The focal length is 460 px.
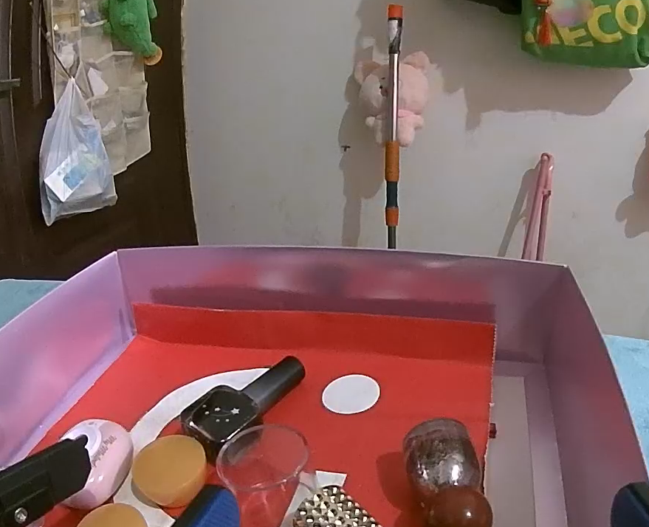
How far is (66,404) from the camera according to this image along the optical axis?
0.256 meters

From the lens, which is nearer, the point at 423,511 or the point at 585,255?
the point at 423,511

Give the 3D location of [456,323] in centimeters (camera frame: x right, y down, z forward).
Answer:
(7.4, 3.3, 24.6)

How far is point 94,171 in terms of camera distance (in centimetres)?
90.8

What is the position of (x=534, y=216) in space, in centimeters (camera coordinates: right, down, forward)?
(53.4, -13.8, 108.3)

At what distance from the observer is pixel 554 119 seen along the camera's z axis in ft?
3.318

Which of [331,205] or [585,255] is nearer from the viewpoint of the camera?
[585,255]

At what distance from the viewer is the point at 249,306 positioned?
297mm

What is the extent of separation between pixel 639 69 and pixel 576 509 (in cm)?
117.3

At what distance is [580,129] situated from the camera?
0.994 meters

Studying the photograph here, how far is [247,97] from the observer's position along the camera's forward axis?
127.9 cm

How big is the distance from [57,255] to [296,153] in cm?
70.3

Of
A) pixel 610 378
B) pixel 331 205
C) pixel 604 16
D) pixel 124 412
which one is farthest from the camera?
pixel 331 205

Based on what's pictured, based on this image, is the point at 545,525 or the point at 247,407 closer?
the point at 545,525

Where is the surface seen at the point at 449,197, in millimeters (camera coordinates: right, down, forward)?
(327, -185, 1184)

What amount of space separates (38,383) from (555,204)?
117.6cm

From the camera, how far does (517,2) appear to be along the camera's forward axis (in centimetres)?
86.5

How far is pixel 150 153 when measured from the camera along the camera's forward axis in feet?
4.086

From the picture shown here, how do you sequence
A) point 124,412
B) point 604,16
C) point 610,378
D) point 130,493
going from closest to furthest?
point 610,378
point 130,493
point 124,412
point 604,16

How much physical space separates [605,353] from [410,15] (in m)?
1.135

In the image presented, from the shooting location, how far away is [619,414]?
117mm

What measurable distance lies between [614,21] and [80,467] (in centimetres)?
110.1

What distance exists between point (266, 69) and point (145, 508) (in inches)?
49.30
